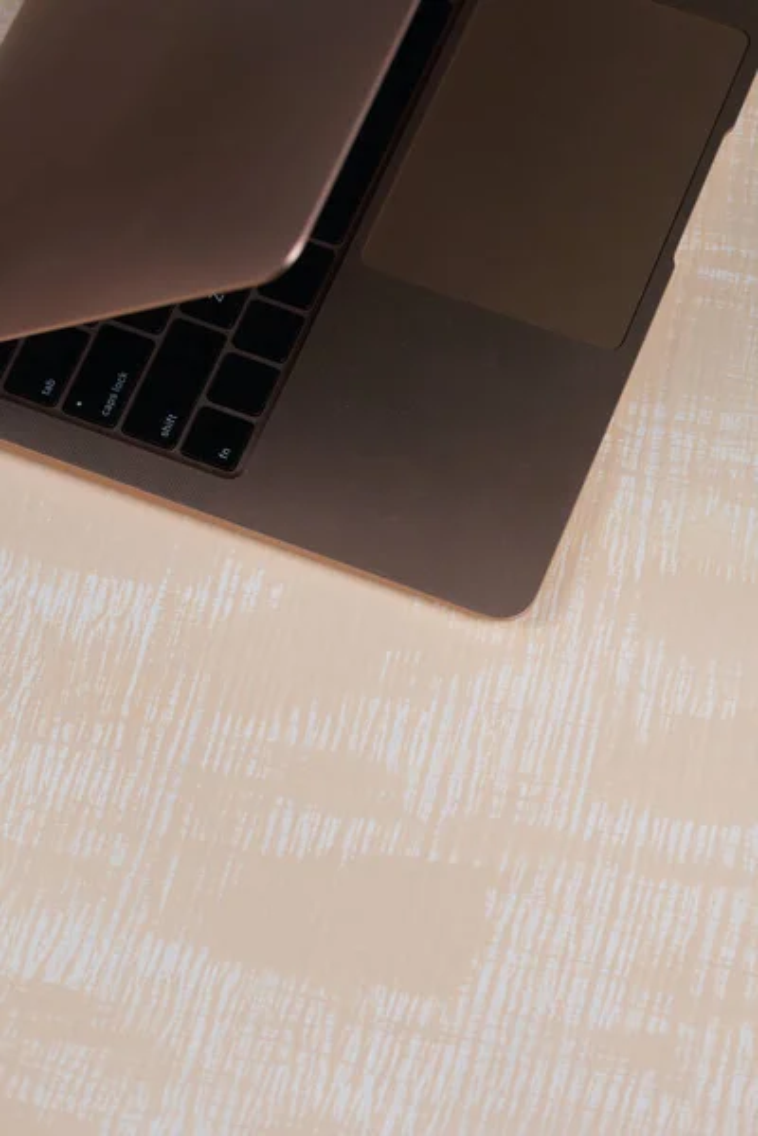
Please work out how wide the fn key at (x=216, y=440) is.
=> 16 mm
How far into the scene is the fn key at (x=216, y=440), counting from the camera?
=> 499 mm
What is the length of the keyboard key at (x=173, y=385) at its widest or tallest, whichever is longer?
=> 34 mm
